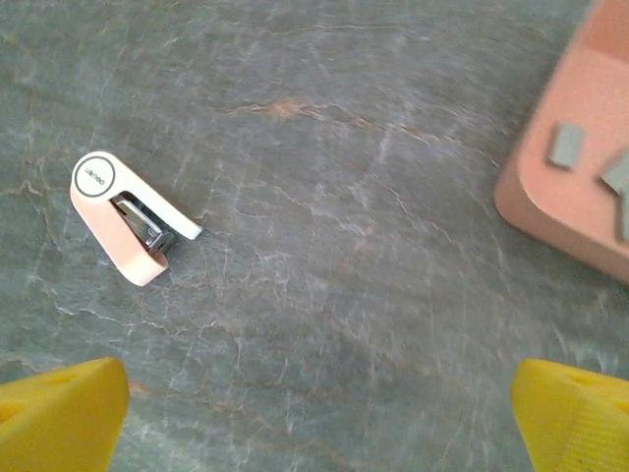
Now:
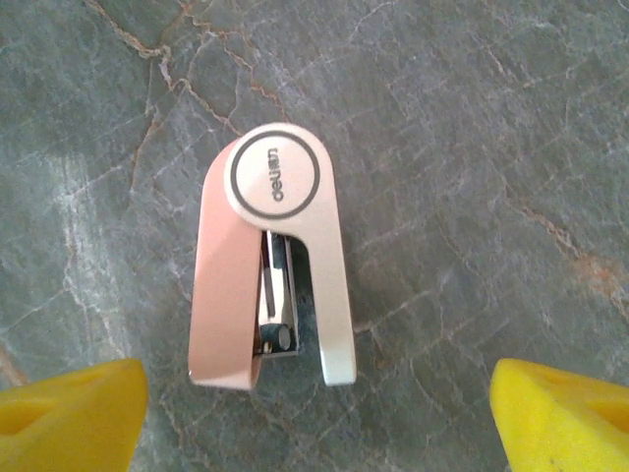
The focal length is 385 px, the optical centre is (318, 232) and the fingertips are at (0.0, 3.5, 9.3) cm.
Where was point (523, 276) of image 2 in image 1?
[251, 136]
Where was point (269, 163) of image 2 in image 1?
[89, 174]
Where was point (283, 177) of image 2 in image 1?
[98, 174]
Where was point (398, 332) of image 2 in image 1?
[219, 202]
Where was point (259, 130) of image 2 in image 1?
[76, 166]
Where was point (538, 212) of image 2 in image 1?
[235, 107]
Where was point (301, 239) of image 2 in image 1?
[123, 189]
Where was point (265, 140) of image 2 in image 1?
[81, 167]
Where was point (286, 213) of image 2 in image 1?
[109, 186]
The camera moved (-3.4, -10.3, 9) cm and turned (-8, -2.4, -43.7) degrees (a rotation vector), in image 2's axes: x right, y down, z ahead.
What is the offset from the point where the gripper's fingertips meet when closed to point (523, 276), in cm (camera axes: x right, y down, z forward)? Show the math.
In image 1: (251, 136)
Lens distortion: small
With the camera's turn undone = (251, 136) rotated by (8, 2.4, 43.7) degrees = (372, 67)
Shift in y = 67 - 276 = -209 px
Pixels from centre = 67 - 232 = -165 px
Depth = (focal length * move down - pixels from centre * move ahead) / shift = (385 * (-10.3) - (-165) * 9) / (-209) = (-3965.5 - (-1485)) / (-209) = -2480.5 / (-209) = 11.9 cm
Right of the camera = (x - centre x) * depth / focal length = (523 - 318) * 11.9 / 385 = 6.3 cm
Down from the camera = (y - centre y) * depth / focal length = (276 - 232) * 11.9 / 385 = 1.4 cm
Offset = (right, down, depth) - fingertips = (6.3, 1.4, 11.9) - (0.0, 3.5, 9.3) = (6.3, -2.1, 2.6) cm
Between the fingers? no
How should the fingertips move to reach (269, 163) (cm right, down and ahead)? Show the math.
In image 1: (89, 174)
Lens distortion: small
With the camera's turn undone = (89, 174) rotated by (8, 2.4, 43.7) degrees = (223, -20)
Shift in y = -20 - 163 = -183 px
Pixels from centre = -20 - 232 = -252 px
Depth = (focal length * move down - pixels from centre * move ahead) / shift = (385 * (-10.3) - (-252) * 9) / (-183) = (-3965.5 - (-2268)) / (-183) = -1697.5 / (-183) = 9.3 cm
Right of the camera = (x - centre x) * depth / focal length = (269 - 318) * 9.3 / 385 = -1.2 cm
Down from the camera = (y - centre y) * depth / focal length = (163 - 232) * 9.3 / 385 = -1.7 cm
Offset = (right, down, depth) - fingertips = (-1.2, -1.7, 9.3) - (0.0, 3.5, 9.3) = (-1.2, -5.2, 0.0) cm
Between the fingers? no
